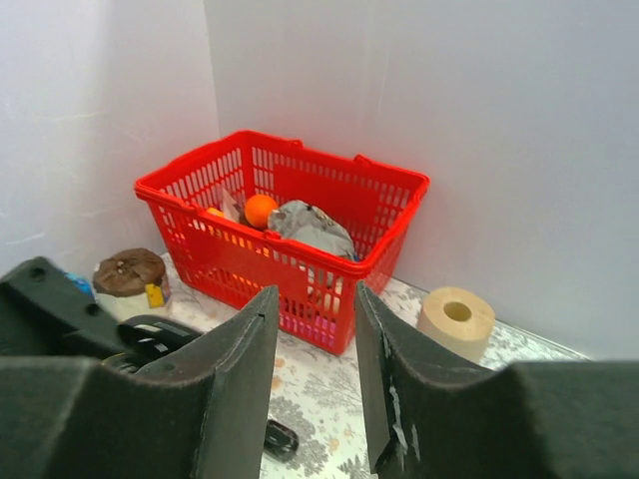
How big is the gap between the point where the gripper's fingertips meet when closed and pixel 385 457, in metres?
0.08

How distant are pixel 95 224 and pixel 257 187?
35.3 cm

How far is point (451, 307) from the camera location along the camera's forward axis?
591 millimetres

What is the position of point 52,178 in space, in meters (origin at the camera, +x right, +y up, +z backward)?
(-0.477, 0.117, -0.692)

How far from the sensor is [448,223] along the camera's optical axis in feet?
2.50

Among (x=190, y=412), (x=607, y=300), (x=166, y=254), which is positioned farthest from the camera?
(x=166, y=254)

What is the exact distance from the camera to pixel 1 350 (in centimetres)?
18.9

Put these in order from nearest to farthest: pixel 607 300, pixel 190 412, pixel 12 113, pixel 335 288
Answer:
pixel 190 412 → pixel 335 288 → pixel 12 113 → pixel 607 300

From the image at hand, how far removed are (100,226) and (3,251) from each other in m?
0.17

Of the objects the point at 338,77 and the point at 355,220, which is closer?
the point at 338,77

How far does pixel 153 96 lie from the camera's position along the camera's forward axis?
79.6 cm

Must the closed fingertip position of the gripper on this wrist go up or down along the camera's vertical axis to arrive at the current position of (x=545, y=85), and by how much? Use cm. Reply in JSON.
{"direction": "up", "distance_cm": 25.2}

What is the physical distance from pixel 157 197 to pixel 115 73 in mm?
269

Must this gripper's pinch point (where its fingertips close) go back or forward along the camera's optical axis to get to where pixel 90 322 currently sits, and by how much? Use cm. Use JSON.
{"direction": "forward", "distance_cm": 5.0}

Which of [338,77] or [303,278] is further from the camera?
[338,77]

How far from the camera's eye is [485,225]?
2.367ft

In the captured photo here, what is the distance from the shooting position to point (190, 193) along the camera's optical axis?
2.581 ft

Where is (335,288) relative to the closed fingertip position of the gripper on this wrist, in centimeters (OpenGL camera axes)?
(2.5, -4.6, -42.1)

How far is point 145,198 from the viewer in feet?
2.18

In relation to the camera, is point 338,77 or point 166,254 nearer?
point 338,77

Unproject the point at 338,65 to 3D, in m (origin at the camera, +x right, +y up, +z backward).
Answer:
(0.036, 0.333, -0.728)

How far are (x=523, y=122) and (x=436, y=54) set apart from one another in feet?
0.57

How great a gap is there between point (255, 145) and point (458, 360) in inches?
33.72

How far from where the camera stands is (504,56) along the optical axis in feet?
1.90

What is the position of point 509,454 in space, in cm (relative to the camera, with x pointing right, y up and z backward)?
(1.7, -1.9, -3.5)

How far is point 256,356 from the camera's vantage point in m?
0.10

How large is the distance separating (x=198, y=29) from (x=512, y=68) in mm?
628
